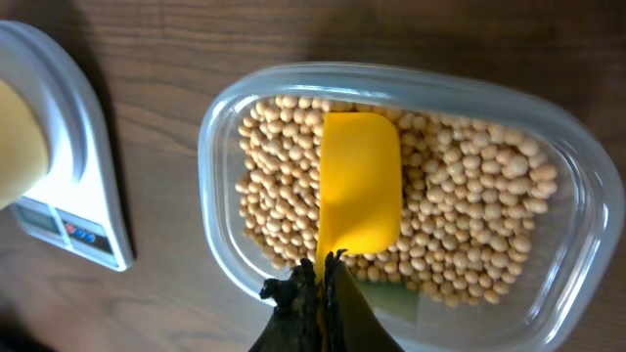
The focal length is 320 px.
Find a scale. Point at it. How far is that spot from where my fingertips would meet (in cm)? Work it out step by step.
Where the fingertips would meet: at (309, 290), depth ≈ 9.5 cm
Scale: at (68, 210), depth ≈ 29.7 cm
Forward = object depth − fingertip depth = 29.7 − 9.5 = 20.2 cm
Right of the fingertips ≈ -22.8 cm
Down from the fingertips ≈ 0.0 cm
Straight-line distance = √(forward² + right² + down²) = √(20.2² + (-22.8)² + 0.0²) = 30.5 cm
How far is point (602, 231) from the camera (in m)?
0.102
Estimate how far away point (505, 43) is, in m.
0.151
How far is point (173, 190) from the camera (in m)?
0.268
